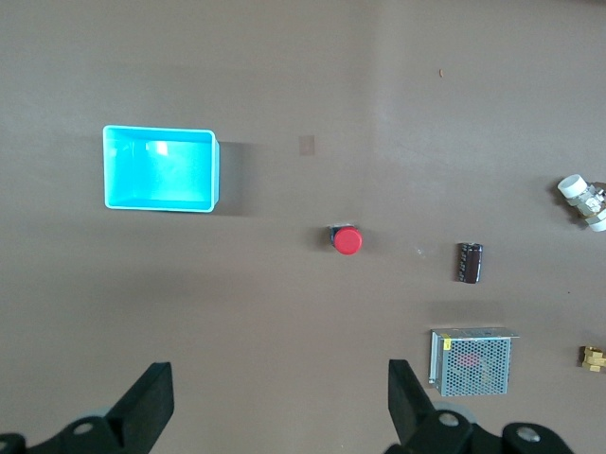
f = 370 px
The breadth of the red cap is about 3.8 centimeters.
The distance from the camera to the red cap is 50.5 centimeters.
